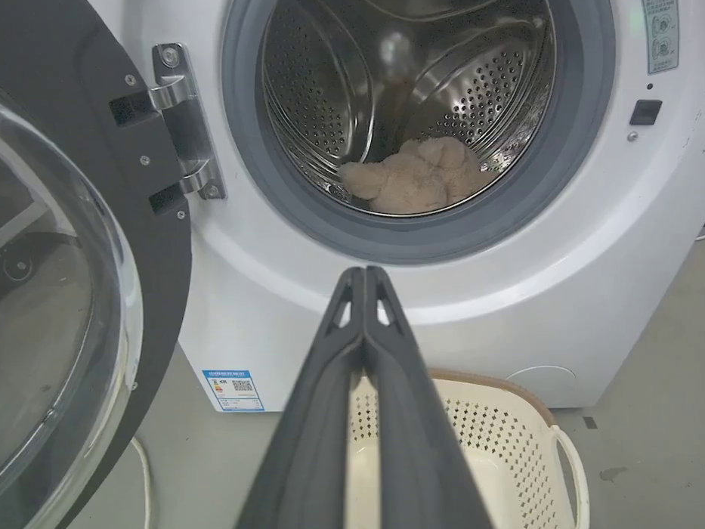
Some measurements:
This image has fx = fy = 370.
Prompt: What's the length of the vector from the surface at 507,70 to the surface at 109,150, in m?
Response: 0.625

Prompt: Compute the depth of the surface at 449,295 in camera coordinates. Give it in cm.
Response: 44.6

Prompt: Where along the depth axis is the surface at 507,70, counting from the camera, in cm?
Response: 61.9

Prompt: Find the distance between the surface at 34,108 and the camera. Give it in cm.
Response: 21.9

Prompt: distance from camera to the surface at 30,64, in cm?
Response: 21.1

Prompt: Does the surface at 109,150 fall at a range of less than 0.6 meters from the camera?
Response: yes

